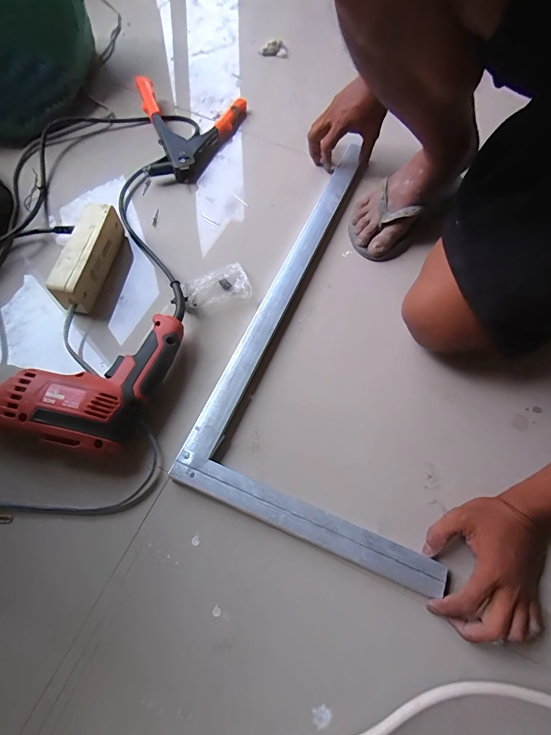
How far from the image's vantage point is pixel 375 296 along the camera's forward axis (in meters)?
0.589

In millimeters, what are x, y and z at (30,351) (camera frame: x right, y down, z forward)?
(-335, -21, 508)

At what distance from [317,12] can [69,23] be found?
112.1 cm

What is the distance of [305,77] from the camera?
1.433 metres

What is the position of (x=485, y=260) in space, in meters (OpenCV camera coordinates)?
(0.232, -0.117, 0.410)

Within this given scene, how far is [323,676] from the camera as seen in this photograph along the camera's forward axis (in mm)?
374

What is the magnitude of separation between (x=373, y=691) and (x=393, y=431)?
0.275 m

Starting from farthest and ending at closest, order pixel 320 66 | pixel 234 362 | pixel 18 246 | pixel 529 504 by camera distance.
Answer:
1. pixel 320 66
2. pixel 18 246
3. pixel 234 362
4. pixel 529 504

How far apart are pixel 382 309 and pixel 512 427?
244mm

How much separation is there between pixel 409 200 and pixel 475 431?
35.7 cm

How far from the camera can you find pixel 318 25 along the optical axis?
4.563ft

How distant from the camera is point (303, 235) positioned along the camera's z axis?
585mm

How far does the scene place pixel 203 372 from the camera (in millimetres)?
487

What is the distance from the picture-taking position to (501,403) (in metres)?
0.504

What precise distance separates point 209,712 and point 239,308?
0.453 m

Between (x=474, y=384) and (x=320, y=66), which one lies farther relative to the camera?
(x=320, y=66)

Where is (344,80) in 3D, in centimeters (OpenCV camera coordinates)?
(27.6, -113.5, 148.2)

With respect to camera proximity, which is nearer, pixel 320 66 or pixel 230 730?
pixel 230 730

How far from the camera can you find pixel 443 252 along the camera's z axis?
450mm

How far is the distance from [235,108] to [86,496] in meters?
0.724

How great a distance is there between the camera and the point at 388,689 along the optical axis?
359mm

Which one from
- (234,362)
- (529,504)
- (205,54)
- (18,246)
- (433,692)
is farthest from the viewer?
(205,54)

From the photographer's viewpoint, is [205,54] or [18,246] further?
[205,54]
